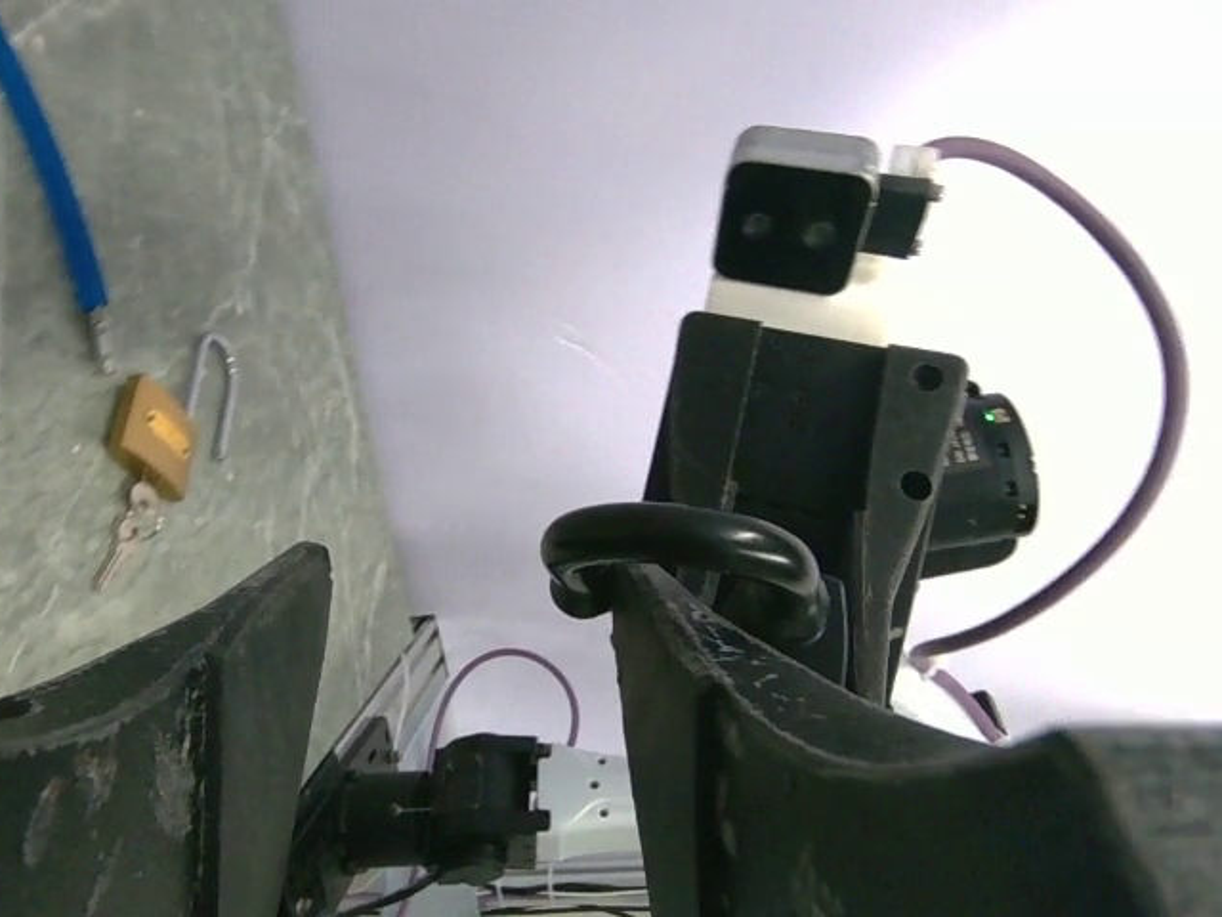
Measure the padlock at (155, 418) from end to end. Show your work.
Physical size ≈ 5.3 cm
Edges: (145, 480), (161, 384)
Size in the image = √((161 - 145)² + (480 - 384)²) = 97 px
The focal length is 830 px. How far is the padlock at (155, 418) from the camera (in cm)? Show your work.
Distance = focal length · physical size / size in the image = 830 · 5.3 / 97 = 45.4 cm
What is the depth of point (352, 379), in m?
0.751
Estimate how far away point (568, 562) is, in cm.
13.4
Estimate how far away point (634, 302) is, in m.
0.766
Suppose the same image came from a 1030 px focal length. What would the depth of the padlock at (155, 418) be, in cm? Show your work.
Distance = focal length · physical size / size in the image = 1030 · 5.3 / 97 = 56.3 cm
